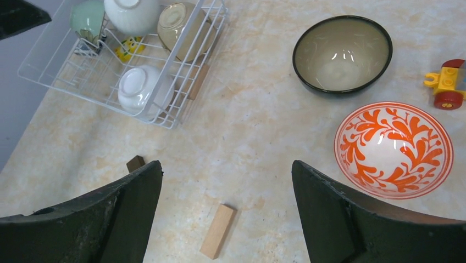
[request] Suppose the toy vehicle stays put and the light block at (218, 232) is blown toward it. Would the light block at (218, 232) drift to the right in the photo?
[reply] Yes.
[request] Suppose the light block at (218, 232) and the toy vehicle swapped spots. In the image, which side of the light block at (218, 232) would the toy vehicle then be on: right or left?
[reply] Left.
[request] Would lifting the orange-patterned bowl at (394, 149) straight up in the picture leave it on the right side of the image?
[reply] Yes.
